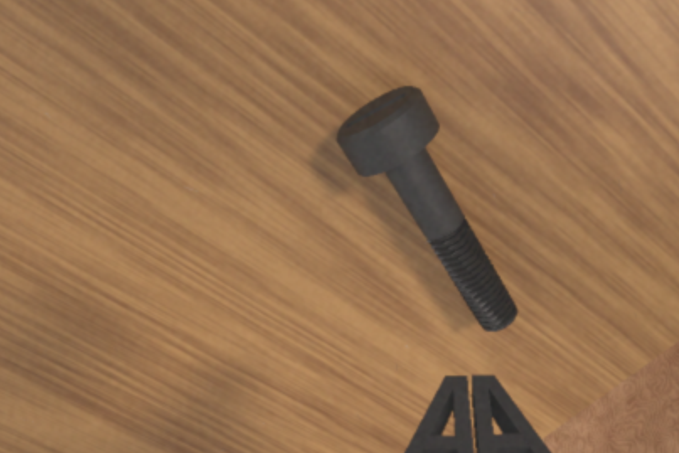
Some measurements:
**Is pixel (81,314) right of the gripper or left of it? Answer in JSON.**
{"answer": "left"}

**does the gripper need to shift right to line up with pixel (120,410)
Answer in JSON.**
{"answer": false}

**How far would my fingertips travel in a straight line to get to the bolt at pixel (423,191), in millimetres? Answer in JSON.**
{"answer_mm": 131}

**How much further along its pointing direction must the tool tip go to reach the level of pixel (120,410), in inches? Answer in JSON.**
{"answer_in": 5.9}

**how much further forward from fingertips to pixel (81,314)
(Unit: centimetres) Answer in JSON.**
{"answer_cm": 15.4}

